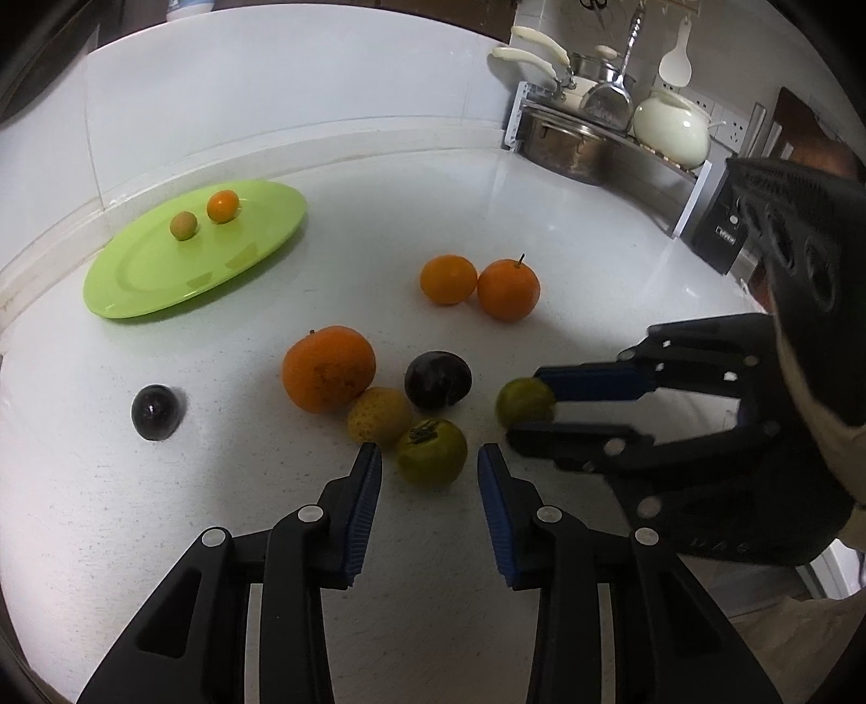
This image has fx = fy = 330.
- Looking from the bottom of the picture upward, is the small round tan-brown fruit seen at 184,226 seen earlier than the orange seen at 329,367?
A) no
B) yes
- A)
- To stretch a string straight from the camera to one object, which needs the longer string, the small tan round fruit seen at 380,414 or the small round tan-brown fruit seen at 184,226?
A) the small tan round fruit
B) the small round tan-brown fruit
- B)
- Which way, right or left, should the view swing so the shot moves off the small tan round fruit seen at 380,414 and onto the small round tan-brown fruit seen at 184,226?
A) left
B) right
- A)
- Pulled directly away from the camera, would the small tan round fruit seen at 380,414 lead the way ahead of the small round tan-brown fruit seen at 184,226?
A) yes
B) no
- B)
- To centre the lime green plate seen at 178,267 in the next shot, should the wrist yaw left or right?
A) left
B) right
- A)
